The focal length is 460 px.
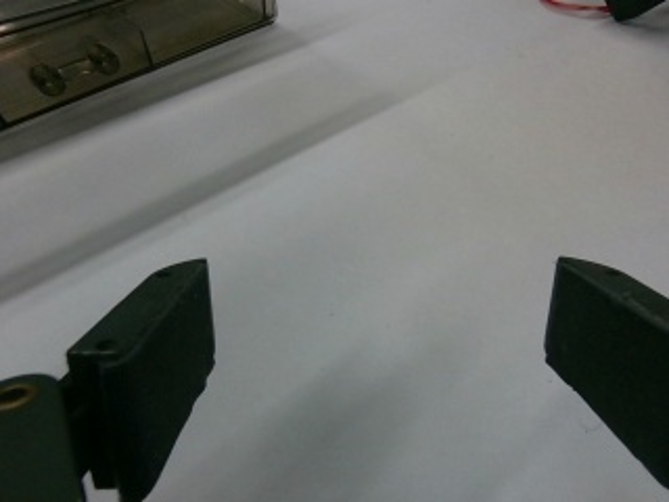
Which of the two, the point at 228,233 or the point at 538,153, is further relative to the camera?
the point at 538,153

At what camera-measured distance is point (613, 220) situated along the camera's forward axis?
186mm

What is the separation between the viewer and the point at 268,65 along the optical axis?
0.798 feet

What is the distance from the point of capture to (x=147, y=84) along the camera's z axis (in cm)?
23.1

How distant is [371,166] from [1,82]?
162 mm

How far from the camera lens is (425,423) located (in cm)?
13.7

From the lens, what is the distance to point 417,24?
0.28m

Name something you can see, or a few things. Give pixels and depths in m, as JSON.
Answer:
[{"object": "box", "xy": [57, 63], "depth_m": 0.205}]

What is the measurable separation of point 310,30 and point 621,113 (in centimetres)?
17.7

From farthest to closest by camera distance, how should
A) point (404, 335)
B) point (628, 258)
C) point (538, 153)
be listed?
point (538, 153) > point (628, 258) > point (404, 335)

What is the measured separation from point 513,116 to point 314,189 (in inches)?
4.40

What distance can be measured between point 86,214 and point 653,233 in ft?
0.75

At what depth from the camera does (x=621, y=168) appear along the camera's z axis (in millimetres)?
205

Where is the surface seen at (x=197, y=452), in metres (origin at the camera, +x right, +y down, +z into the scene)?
(-0.039, 0.058, 0.130)

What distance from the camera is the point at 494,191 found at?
194mm

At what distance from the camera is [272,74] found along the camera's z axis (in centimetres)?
23.9

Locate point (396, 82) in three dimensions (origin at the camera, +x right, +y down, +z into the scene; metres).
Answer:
(0.033, -0.089, 0.239)

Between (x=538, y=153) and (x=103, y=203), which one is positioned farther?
(x=538, y=153)
